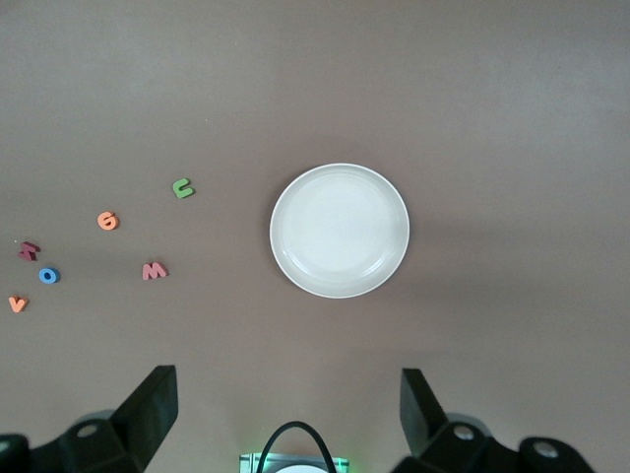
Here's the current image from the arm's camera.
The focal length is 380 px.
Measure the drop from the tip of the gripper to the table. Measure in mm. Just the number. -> 404
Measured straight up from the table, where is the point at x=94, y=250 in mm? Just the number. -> 0
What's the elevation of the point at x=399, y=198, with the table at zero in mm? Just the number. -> 25
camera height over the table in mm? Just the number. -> 545
